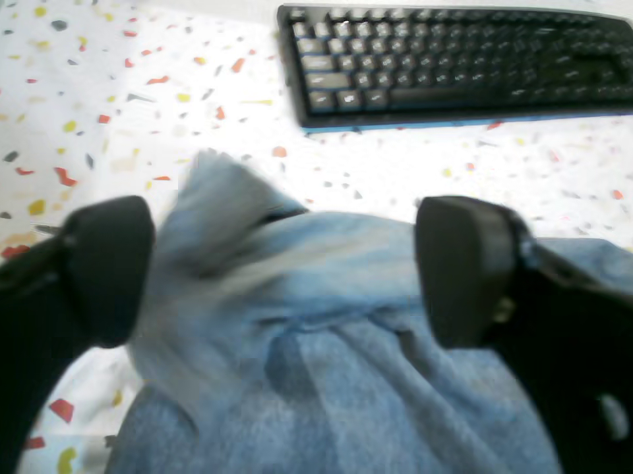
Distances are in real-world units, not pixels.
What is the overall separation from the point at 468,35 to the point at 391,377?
1.072 ft

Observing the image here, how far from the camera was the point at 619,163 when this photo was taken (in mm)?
348

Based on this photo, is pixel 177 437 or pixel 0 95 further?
pixel 0 95

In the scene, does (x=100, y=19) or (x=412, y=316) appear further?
(x=100, y=19)

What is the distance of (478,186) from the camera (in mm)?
310

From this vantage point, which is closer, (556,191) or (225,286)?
(225,286)

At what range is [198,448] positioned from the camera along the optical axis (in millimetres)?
183

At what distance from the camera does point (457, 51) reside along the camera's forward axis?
344 mm

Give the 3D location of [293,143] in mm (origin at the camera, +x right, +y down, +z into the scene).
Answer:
(-20, -76, 292)

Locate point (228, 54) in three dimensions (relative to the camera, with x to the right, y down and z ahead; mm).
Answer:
(-79, -163, 315)

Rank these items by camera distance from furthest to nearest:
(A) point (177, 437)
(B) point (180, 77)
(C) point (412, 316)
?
1. (B) point (180, 77)
2. (C) point (412, 316)
3. (A) point (177, 437)

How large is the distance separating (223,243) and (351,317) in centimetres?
9.4

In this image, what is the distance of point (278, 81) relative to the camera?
0.31 m

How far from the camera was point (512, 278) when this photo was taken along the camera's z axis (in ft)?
0.23

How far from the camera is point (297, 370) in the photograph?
8.30 inches

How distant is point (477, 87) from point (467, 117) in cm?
3.1

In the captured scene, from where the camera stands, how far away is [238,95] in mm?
300

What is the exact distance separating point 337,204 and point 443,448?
0.17 m

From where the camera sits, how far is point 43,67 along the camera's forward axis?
0.905 feet

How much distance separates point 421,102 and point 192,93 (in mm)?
192

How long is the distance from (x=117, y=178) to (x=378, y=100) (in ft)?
0.70

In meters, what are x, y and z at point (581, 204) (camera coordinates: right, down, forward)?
(0.226, -0.028, 0.321)

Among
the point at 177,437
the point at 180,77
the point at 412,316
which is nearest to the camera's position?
the point at 177,437
